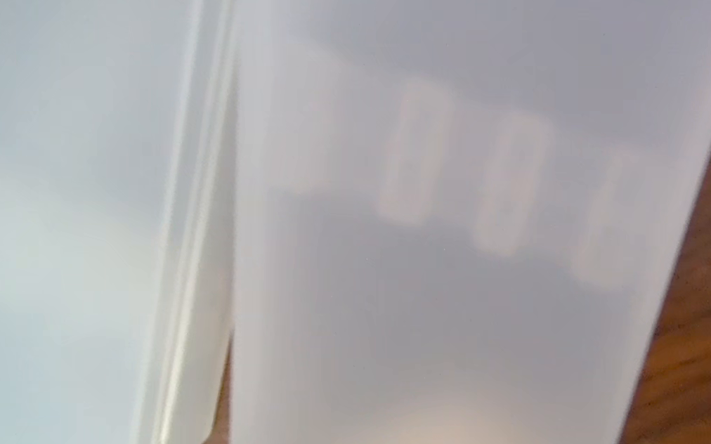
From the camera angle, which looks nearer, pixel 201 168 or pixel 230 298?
pixel 201 168

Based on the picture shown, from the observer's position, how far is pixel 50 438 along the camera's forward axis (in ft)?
0.351

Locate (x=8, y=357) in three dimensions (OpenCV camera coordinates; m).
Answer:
(-0.070, 0.027, 0.108)

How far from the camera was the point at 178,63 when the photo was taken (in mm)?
85

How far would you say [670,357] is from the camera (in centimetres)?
8.4

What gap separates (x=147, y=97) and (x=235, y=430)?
63mm

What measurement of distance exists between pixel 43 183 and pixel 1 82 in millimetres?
17

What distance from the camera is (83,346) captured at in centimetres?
10.1

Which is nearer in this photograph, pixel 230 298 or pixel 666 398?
pixel 666 398

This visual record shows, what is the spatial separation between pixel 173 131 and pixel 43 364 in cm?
5.5

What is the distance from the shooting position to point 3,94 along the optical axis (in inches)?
3.90

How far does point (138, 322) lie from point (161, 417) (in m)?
0.022

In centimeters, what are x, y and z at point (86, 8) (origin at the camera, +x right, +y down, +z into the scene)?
(-4.2, -3.1, 9.0)

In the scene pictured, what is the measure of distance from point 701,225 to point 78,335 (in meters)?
0.121

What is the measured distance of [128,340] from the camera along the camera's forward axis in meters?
0.097

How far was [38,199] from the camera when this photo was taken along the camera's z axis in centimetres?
9.9

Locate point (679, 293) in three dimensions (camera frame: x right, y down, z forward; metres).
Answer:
(0.063, 0.013, 0.082)

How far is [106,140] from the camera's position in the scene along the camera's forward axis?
92 mm

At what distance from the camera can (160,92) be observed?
0.286 feet
